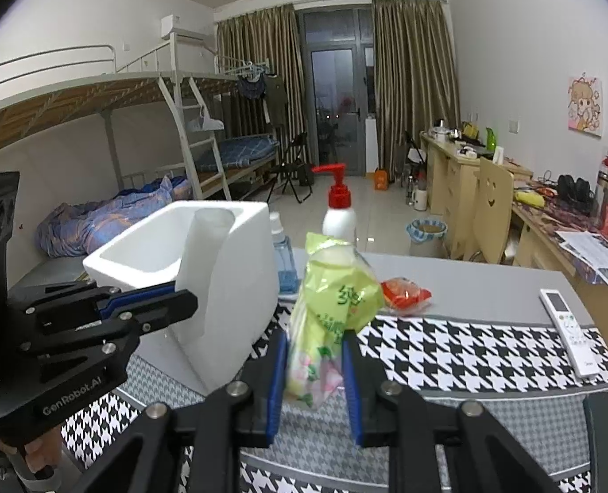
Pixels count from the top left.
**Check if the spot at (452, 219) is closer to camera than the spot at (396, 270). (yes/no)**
no

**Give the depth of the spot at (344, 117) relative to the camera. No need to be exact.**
3.48 m

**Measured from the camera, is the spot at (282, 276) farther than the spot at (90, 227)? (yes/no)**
no

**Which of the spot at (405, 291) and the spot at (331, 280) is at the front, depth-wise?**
the spot at (331, 280)

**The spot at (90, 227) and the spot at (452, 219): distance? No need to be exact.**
2.28 m

